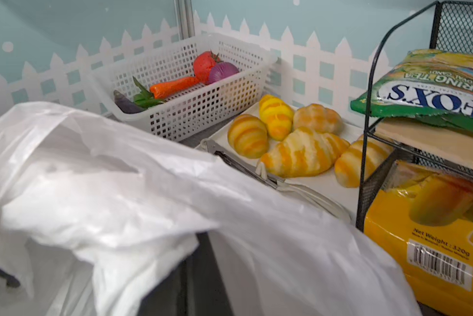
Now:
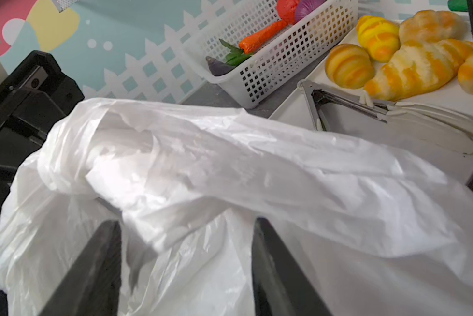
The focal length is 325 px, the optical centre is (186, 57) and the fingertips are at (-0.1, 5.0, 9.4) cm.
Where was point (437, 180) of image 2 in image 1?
[387, 263]
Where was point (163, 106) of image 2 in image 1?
[129, 131]
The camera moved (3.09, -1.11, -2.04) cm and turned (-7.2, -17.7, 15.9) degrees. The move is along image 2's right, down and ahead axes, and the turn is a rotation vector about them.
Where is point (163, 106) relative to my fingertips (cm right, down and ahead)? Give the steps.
In image 1: (129, 131)
Lens distortion: small
With the camera's turn undone = (129, 131) rotated by (7.2, 17.7, -15.9) degrees = (246, 88)
Shift in x = 246 - 163 = 83 px
Pixels from centre = 246 - 186 = 60 px
Depth = (focal length * move right - pixels from centre * move ahead) / shift = (325 * 3.09 - 60 * (-2.04)) / 83 = (1004.25 - (-122.4)) / 83 = 1126.65 / 83 = 13.6 cm
Right of the camera = (x - centre x) * depth / focal length = (163 - 186) * 13.6 / 325 = -1.0 cm
Down from the camera = (y - centre y) * depth / focal length = (106 - 57) * 13.6 / 325 = 2.1 cm
From the fingertips = (right, down, depth) - fingertips = (-1.0, 2.1, 13.6) - (-0.1, 5.0, 9.4) = (-0.9, -2.9, 4.2) cm
Between the fingers? no
